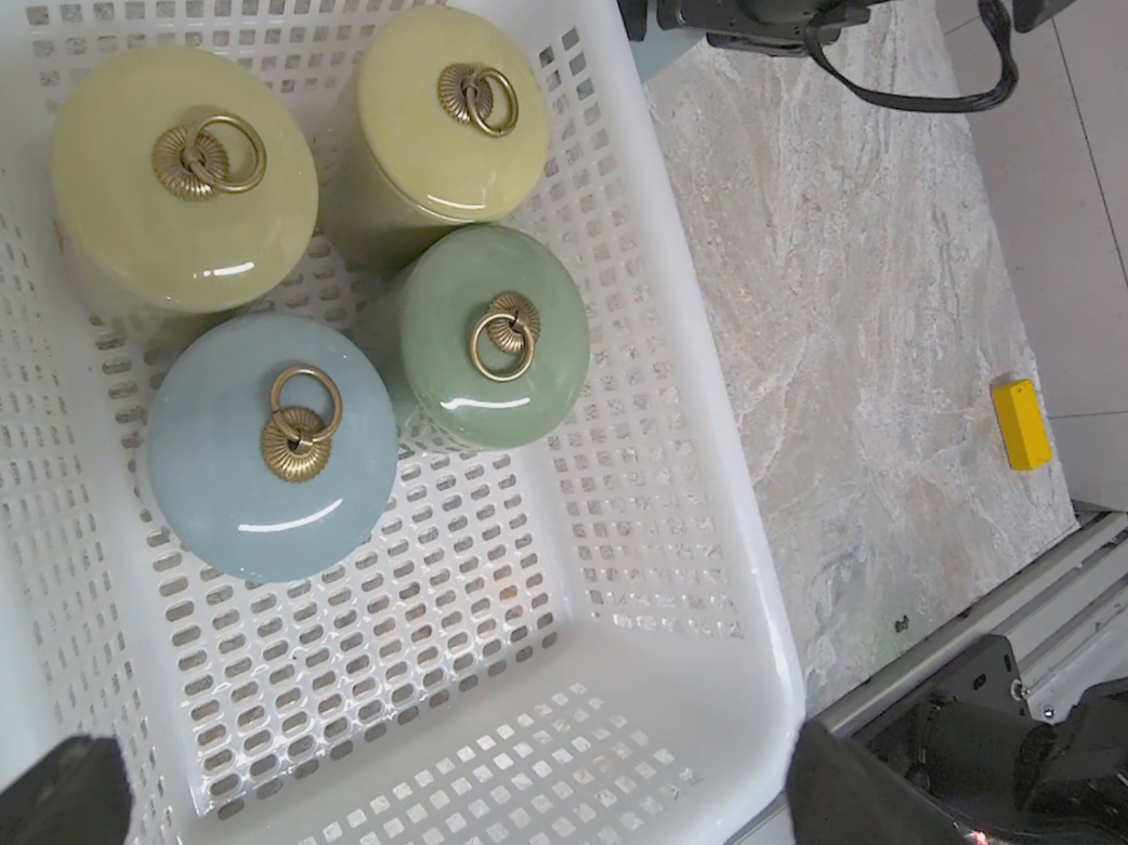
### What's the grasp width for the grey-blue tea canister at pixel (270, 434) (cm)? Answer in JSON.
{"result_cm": 7.8}

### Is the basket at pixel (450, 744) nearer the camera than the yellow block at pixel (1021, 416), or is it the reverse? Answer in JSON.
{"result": "basket"}

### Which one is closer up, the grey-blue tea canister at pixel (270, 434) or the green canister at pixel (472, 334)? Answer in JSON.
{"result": "grey-blue tea canister"}

